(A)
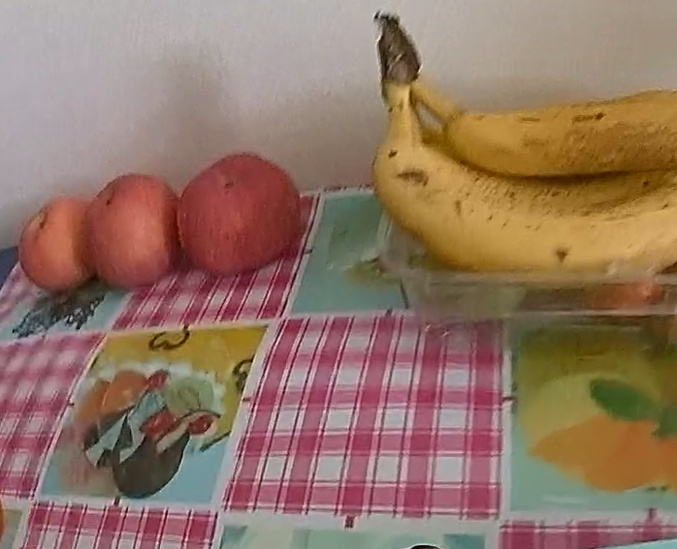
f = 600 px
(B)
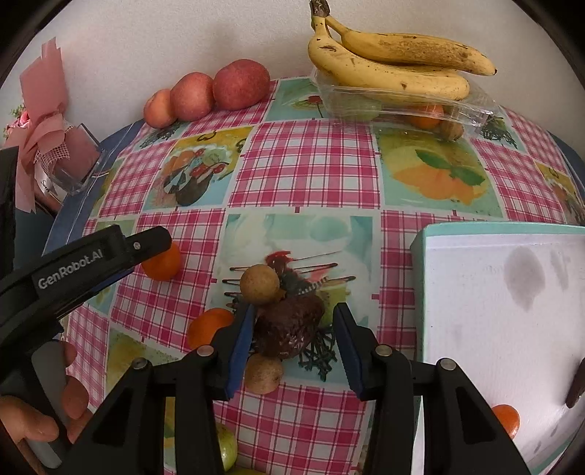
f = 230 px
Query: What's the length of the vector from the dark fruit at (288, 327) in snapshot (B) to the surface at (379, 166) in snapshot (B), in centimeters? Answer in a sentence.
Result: The straight-line distance between the dark fruit at (288, 327) in snapshot (B) and the surface at (379, 166) in snapshot (B) is 14.2 cm.
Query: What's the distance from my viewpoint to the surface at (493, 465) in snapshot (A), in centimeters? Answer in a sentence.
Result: The surface at (493, 465) in snapshot (A) has a depth from the camera of 22.8 cm.
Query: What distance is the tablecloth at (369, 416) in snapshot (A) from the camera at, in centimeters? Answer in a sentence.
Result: The range from the camera to the tablecloth at (369, 416) in snapshot (A) is 26.4 cm.
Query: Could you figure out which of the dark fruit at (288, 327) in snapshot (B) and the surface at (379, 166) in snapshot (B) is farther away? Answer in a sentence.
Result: Between the dark fruit at (288, 327) in snapshot (B) and the surface at (379, 166) in snapshot (B), the one lying at greater depth is the surface at (379, 166) in snapshot (B).
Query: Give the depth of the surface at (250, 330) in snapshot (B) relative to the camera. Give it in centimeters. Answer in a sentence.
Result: Along the camera's viewing axis, the surface at (250, 330) in snapshot (B) is 9.6 cm out.
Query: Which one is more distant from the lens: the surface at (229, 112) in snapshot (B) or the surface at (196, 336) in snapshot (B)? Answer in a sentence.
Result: Of the surface at (229, 112) in snapshot (B) and the surface at (196, 336) in snapshot (B), the one sitting further away is the surface at (229, 112) in snapshot (B).
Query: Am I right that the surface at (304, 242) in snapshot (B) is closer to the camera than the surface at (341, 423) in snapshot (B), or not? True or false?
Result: false
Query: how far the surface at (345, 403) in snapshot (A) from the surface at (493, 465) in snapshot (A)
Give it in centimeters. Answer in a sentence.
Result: The 3D distance between the surface at (345, 403) in snapshot (A) and the surface at (493, 465) in snapshot (A) comes to 7.8 cm.
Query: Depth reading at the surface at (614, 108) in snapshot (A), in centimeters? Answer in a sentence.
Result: As far as I can tell, the surface at (614, 108) in snapshot (A) is 25.4 cm from the camera.
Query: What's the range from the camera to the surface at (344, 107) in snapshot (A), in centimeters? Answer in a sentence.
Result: The estimated depth of the surface at (344, 107) in snapshot (A) from the camera is 39.4 cm.
